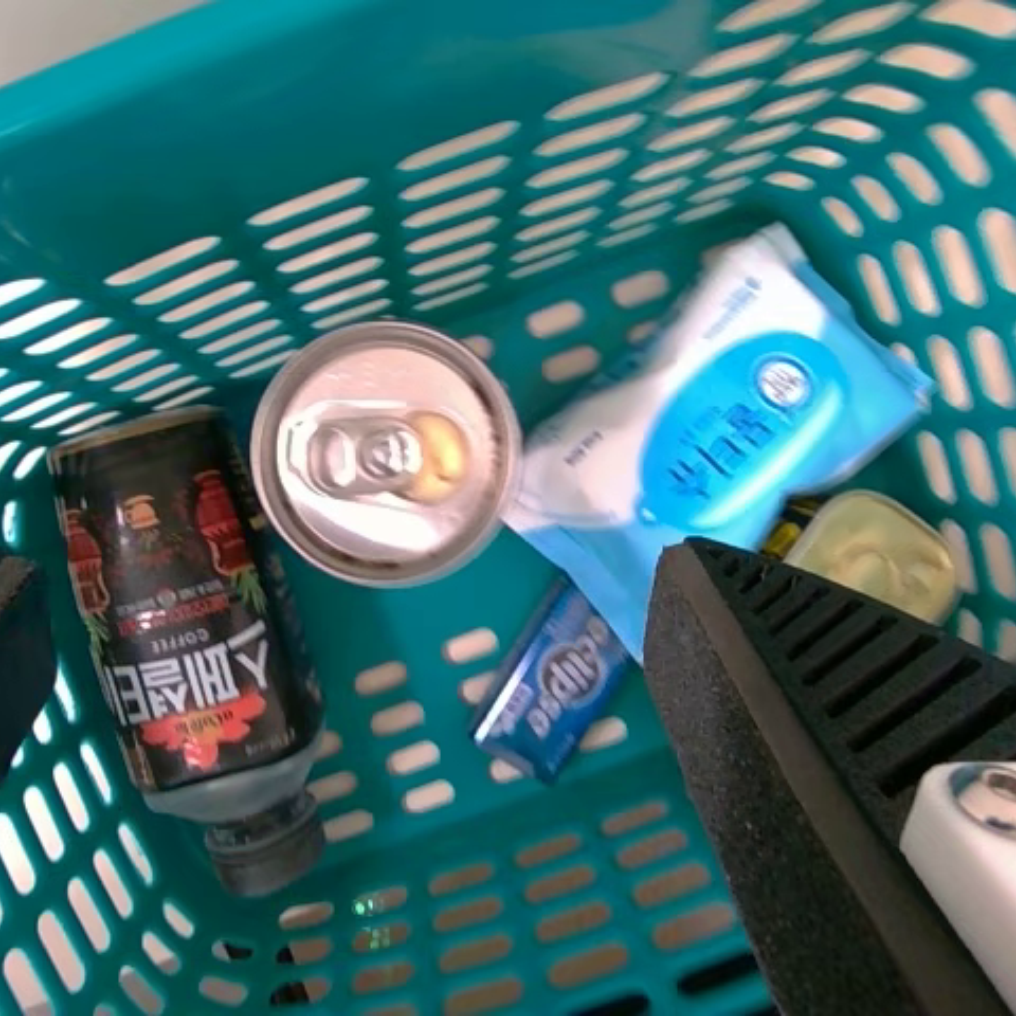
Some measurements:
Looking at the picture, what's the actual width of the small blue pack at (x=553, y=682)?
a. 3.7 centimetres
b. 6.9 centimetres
a.
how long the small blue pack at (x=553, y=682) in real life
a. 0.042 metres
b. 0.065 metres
b.
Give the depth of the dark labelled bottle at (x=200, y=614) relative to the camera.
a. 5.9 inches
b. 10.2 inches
b.
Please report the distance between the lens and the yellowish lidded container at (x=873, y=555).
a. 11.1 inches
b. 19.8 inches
a.
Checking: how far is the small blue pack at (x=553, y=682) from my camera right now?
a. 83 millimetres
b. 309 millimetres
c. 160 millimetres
b.
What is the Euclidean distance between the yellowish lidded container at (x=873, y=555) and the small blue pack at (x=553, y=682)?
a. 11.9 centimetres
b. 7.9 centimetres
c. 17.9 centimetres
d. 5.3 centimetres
a.
